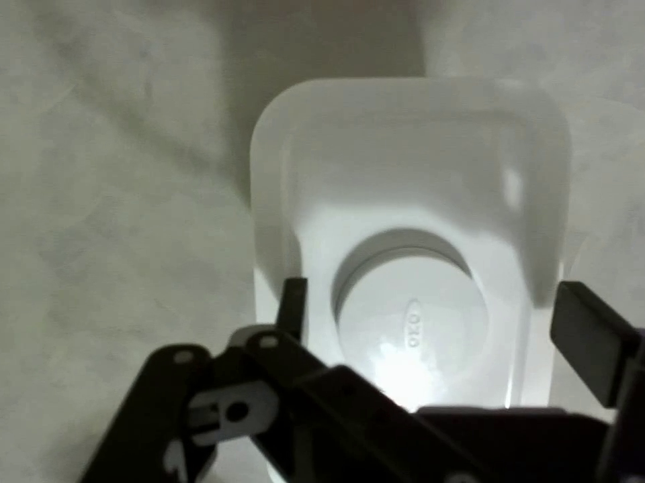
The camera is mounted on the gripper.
more remote of the surface at <143, 280> and the lid near <410, 162> ... The surface at <143, 280>
closest to lens, the surface at <418, 394> or the surface at <5, 322> ... The surface at <418, 394>
the surface at <66, 210> z distance from camera ... 332 mm
point-to-point distance the lid near <410, 162>–the surface at <418, 394> ... 82 mm
depth order the surface at <479, 190> vs the surface at <188, 298> - farther ... The surface at <188, 298>
the surface at <112, 412> depth from viewpoint ... 368 mm
real distance the surface at <188, 298> to the surface at <66, 210> ... 97 mm
